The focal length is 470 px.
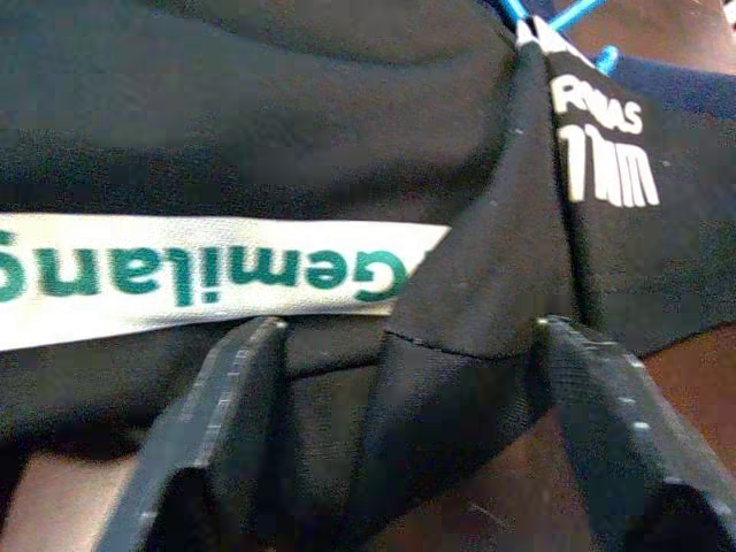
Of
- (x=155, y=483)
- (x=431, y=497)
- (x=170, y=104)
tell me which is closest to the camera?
(x=155, y=483)

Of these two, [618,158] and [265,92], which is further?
[618,158]

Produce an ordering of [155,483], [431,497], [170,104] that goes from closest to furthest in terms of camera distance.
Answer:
[155,483] < [170,104] < [431,497]

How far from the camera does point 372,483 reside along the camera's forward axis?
0.342ft

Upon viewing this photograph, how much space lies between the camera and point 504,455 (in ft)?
0.432

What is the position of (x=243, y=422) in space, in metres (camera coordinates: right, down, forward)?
(-0.020, 0.024, 0.075)

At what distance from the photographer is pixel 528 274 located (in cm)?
11.4

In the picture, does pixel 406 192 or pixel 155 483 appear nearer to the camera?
pixel 155 483

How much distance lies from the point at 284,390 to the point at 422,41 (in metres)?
0.094

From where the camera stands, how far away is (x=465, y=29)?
0.418 feet

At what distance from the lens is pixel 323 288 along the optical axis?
0.107 meters

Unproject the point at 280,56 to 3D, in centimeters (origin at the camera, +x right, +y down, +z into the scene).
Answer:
(-2.0, -4.7, 10.1)

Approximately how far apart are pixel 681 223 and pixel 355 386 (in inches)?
4.95

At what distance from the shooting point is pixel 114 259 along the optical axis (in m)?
0.091

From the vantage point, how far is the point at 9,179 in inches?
3.26

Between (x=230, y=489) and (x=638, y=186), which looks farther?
(x=638, y=186)

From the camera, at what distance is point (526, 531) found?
124mm

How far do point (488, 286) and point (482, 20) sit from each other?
7.9 cm

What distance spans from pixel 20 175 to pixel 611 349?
0.364ft

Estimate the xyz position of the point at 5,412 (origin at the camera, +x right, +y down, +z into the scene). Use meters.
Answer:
(-0.070, 0.027, 0.089)

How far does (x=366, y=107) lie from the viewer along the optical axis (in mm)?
107

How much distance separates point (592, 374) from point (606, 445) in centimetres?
1.2

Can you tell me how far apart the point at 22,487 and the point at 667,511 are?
127 millimetres
